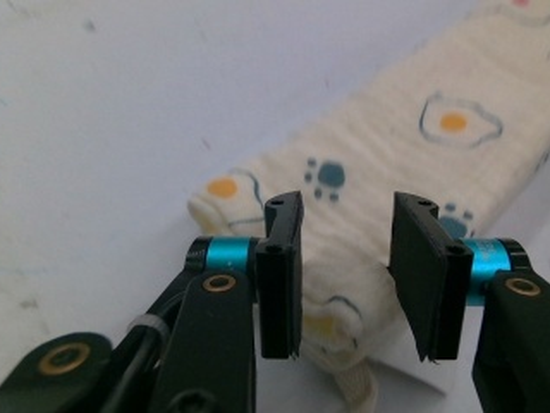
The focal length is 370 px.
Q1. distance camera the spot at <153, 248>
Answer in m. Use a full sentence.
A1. The spot at <153, 248> has a depth from the camera of 0.141 metres.

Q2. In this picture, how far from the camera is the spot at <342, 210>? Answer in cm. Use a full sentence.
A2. The camera sees the spot at <342, 210> at a depth of 11.0 centimetres.

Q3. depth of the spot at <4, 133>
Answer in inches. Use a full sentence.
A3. Looking through the camera, the spot at <4, 133> is about 6.7 inches away.

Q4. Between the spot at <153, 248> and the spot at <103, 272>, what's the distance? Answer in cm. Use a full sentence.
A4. The straight-line distance between the spot at <153, 248> and the spot at <103, 272> is 1.8 centimetres.

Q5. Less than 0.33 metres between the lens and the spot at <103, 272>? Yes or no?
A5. Yes.

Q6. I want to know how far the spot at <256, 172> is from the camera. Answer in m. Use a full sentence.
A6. The distance from the camera to the spot at <256, 172> is 0.125 metres.

